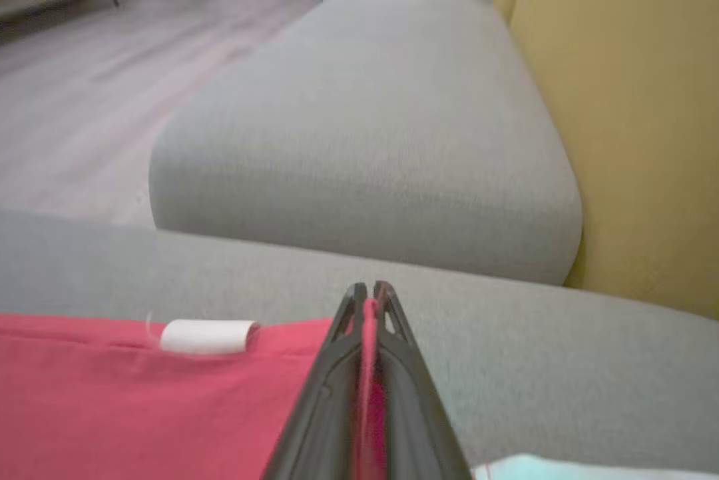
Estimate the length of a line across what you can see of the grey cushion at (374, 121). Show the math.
True size ≈ 49.4 cm
Edge pixels: (194, 96), (562, 149)
Apparent size = √((562 − 194)² + (149 − 96)²) = 372 px
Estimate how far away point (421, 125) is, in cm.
39.9
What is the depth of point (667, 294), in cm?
32.0
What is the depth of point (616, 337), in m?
0.22
